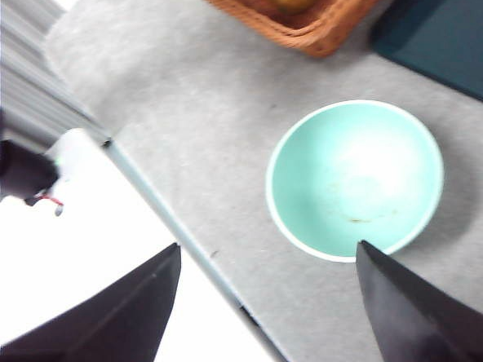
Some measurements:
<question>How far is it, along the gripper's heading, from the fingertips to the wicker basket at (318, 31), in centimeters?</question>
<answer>22.5 cm</answer>
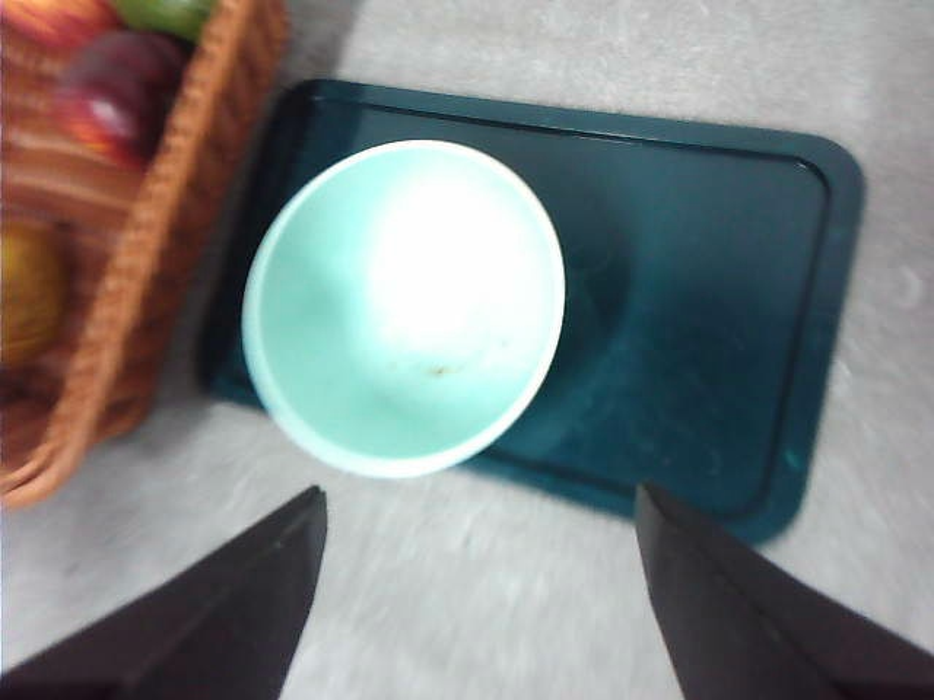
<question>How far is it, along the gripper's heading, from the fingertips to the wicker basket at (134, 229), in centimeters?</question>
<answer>16.2 cm</answer>
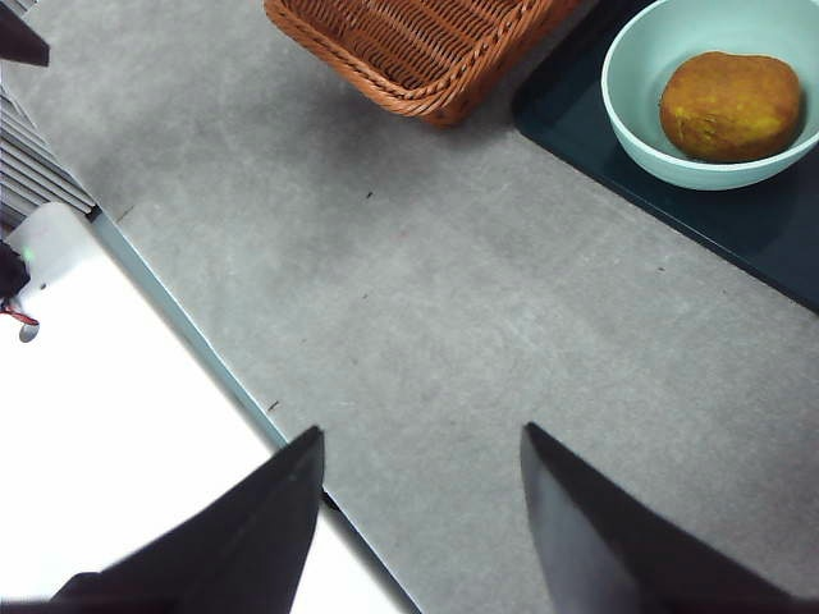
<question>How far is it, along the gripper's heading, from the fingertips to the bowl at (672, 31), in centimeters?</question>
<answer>26.6 cm</answer>
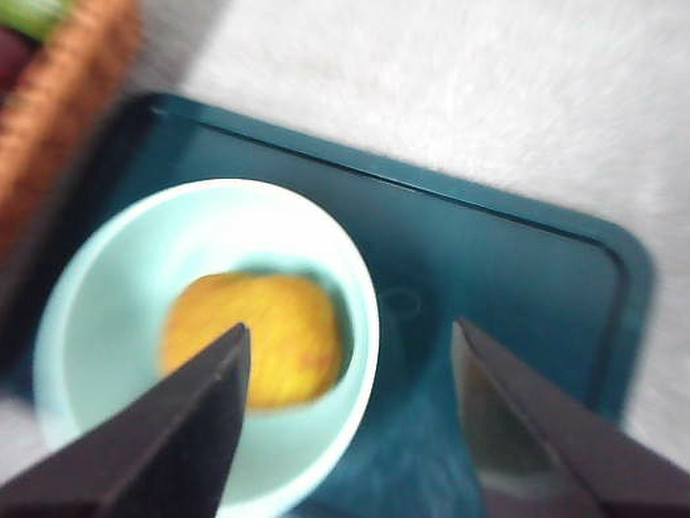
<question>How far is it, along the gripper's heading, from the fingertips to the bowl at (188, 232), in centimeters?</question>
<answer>12.3 cm</answer>
